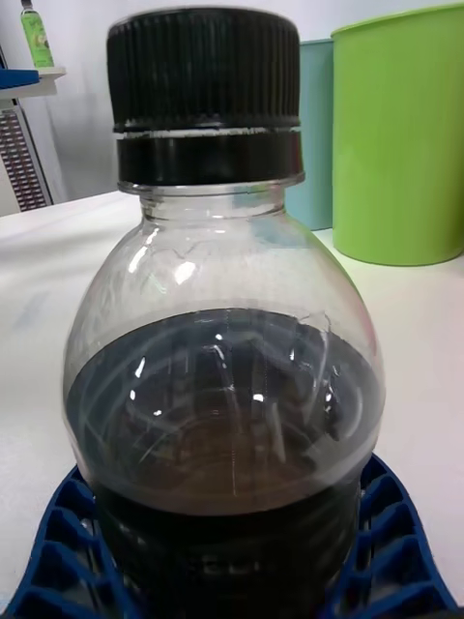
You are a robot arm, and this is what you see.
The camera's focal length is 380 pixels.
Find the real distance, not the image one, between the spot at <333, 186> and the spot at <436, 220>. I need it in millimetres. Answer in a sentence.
The segment joining the spot at <333, 186> and the spot at <436, 220> has a length of 120 millimetres.
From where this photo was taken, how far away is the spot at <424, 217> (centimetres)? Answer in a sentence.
The spot at <424, 217> lies at roughly 37.1 centimetres from the camera.
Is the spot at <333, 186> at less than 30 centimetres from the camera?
no
